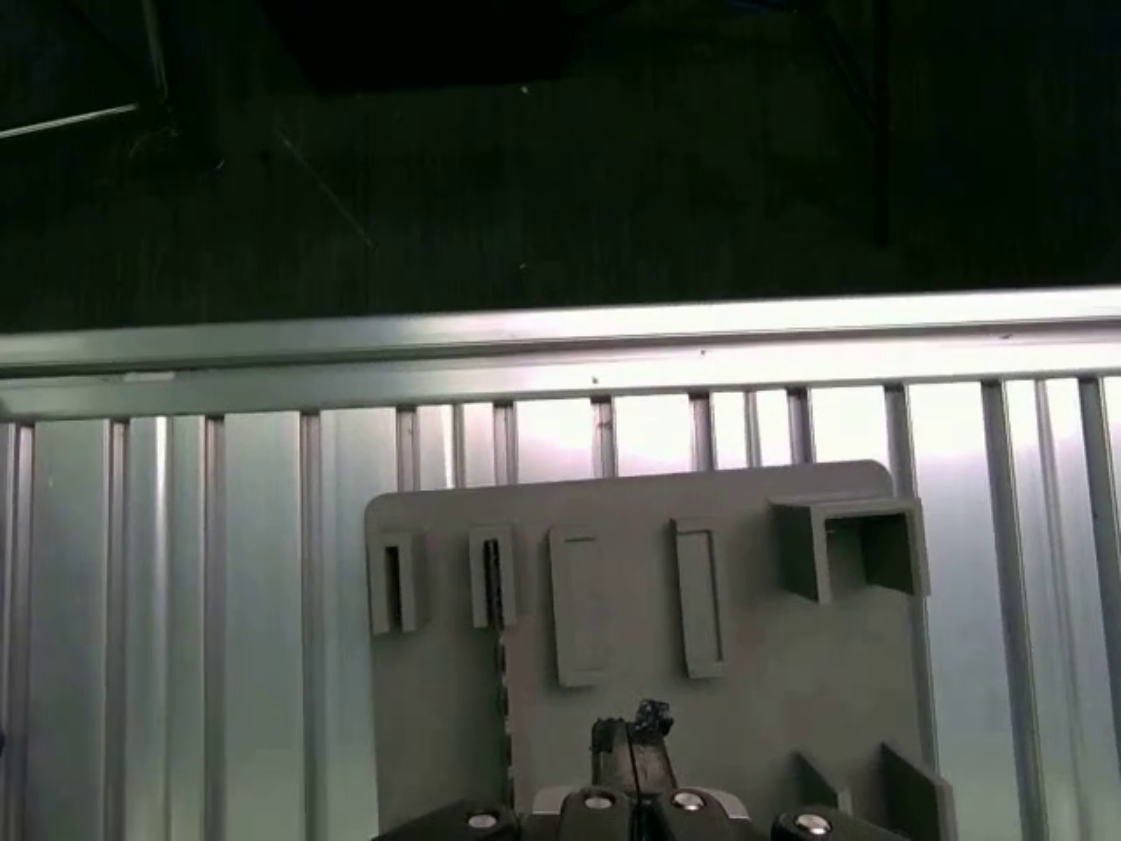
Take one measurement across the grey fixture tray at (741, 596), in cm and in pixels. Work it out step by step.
True size ~ 21.1 cm
Edges: (375, 674), (912, 650)
Size in pixels = sqrt((912 - 375)**2 + (674 - 650)**2) = 538 px
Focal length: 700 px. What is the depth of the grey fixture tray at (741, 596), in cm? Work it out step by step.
Depth = focal length * true size / size in pixels = 700 * 21.1 / 538 = 27.5 cm
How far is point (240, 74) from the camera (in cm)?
111.1
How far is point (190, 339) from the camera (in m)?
0.278
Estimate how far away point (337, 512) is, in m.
0.277
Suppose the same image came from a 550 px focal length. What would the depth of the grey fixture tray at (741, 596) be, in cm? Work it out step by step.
Depth = focal length * true size / size in pixels = 550 * 21.1 / 538 = 21.6 cm
